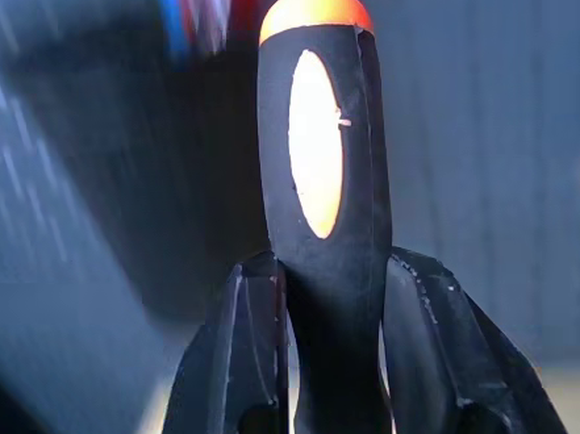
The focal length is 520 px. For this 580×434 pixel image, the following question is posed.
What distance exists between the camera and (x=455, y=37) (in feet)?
0.668

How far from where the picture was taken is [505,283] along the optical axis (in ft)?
0.880

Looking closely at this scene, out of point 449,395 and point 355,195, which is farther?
point 355,195

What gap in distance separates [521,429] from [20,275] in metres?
0.362

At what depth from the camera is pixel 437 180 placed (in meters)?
0.241

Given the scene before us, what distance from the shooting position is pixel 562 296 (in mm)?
266

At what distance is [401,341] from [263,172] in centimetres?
4.0

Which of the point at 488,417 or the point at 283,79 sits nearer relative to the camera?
the point at 488,417

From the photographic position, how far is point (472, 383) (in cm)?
6.6

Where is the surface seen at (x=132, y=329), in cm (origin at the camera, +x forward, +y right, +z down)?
(36.2, -11.0, 7.9)

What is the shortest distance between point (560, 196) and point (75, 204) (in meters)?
0.256

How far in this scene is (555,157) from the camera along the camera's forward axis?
0.732 ft

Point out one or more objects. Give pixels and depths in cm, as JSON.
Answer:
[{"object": "screwdriver", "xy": [321, 205], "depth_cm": 9.1}]

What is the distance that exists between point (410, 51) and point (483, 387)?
0.561ft

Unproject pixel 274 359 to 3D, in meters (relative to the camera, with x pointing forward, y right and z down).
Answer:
(0.069, -0.002, 0.019)

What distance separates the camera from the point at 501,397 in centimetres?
6.4

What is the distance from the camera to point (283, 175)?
9.4cm

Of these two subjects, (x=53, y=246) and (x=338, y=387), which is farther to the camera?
(x=53, y=246)
